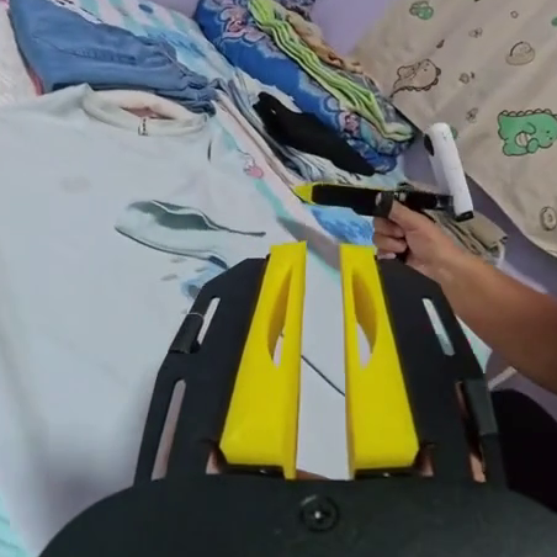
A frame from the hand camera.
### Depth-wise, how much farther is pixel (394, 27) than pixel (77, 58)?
0.910 meters

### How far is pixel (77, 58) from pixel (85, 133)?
0.123 meters

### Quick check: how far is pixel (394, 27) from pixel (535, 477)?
1.771 meters

